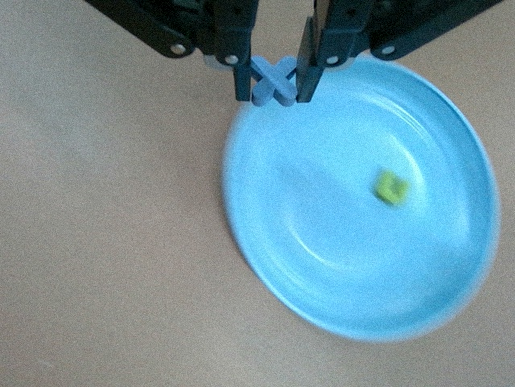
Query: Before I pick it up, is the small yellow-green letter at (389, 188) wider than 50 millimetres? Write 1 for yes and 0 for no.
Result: 0
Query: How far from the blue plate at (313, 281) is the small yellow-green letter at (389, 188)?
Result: Approx. 92 millimetres
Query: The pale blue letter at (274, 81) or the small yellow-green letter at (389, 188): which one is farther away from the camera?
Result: The small yellow-green letter
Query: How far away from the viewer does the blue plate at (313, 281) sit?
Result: Approx. 209 millimetres
